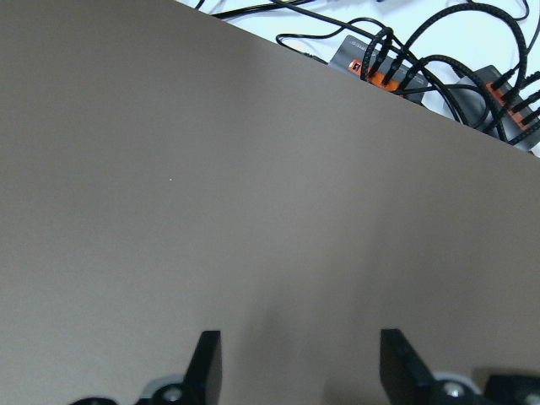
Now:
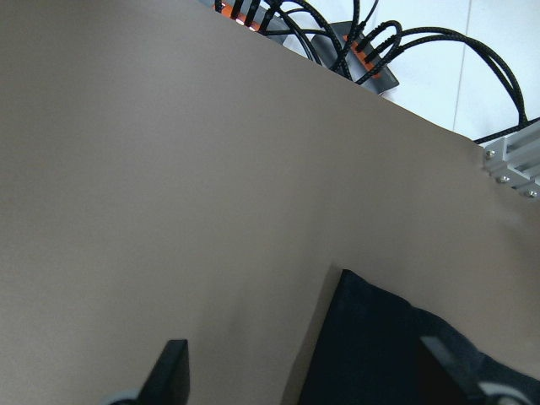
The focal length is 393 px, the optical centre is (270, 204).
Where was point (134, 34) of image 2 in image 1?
[286, 114]
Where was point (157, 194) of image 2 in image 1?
[320, 290]
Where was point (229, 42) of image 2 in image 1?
[379, 114]
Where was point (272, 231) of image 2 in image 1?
[441, 329]
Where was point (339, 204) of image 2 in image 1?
[511, 293]
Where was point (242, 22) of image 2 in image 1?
[379, 81]
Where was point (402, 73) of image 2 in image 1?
out of view
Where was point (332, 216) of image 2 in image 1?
[505, 308]
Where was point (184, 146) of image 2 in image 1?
[342, 234]
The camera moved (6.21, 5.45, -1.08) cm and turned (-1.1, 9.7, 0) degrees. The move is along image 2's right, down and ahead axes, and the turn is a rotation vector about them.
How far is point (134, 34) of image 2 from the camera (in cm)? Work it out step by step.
In image 1: (286, 114)
Lens distortion: small
With the camera's turn undone = (286, 114) rotated by (1.1, -9.7, 0) degrees = (219, 105)
Parallax in x = 219 − 134 = 85 px
Pixels from centre = 219 − 270 = -51 px
Depth = (focal length × move right − pixels from centre × move ahead) / parallax = (393 × 6.21 − (-51) × (-1.08)) / 85 = (2440.53 − 55.08) / 85 = 2385.45 / 85 = 28.1 cm
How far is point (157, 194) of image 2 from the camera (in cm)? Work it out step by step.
In image 1: (320, 290)
Lens distortion: small
With the camera's turn undone = (320, 290) rotated by (1.1, -9.7, 0) degrees = (253, 282)
Parallax in x = 253 − 157 = 96 px
Pixels from centre = 253 − 270 = -17 px
Depth = (focal length × move right − pixels from centre × move ahead) / parallax = (393 × 6.21 − (-17) × (-1.08)) / 96 = (2440.53 − 18.36) / 96 = 2422.17 / 96 = 25.2 cm
